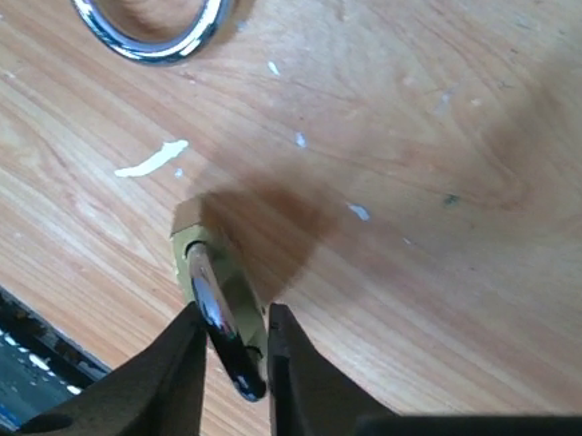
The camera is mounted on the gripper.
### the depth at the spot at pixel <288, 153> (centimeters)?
I'd say 16.7 cm.

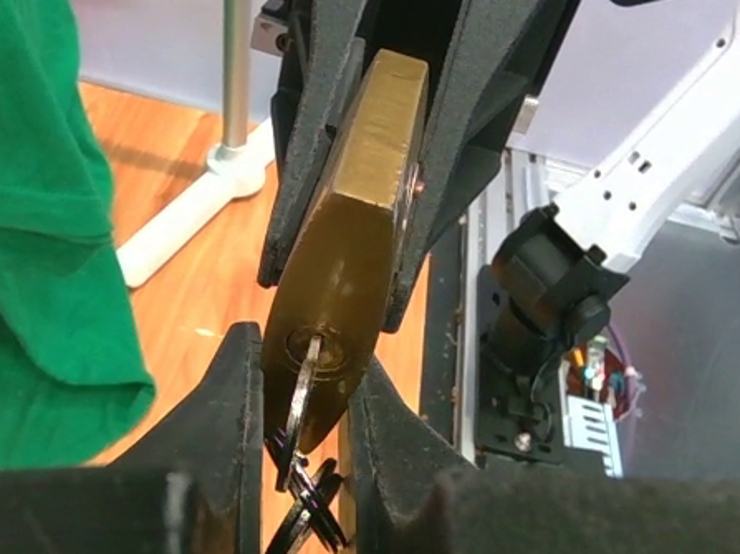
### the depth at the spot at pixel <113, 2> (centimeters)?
I'd say 76.3 cm.

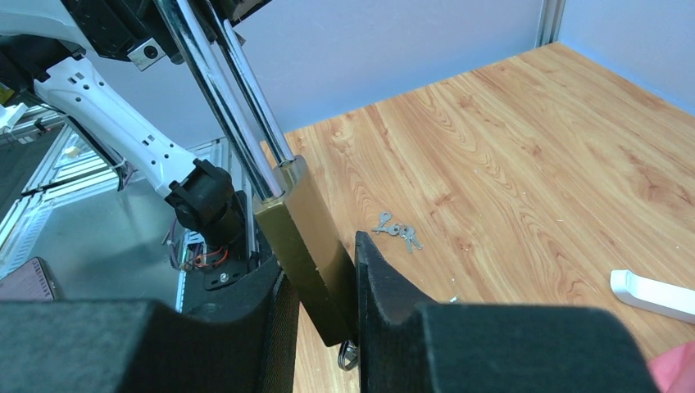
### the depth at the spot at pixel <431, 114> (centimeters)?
I'd say 70.4 cm.

